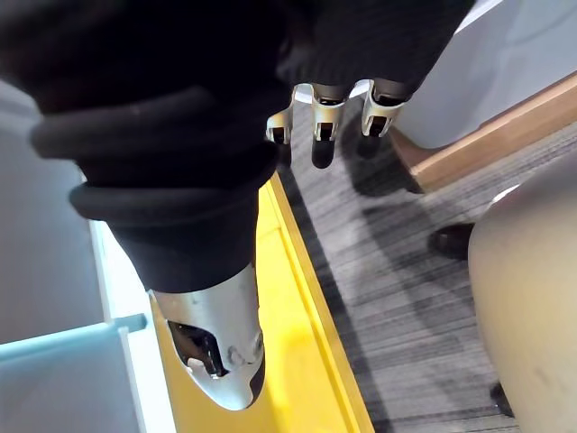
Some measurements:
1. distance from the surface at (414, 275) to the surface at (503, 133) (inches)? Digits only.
12.1
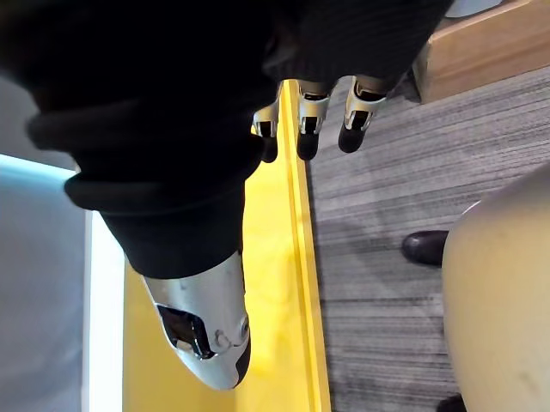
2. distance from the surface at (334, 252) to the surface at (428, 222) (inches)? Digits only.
8.0
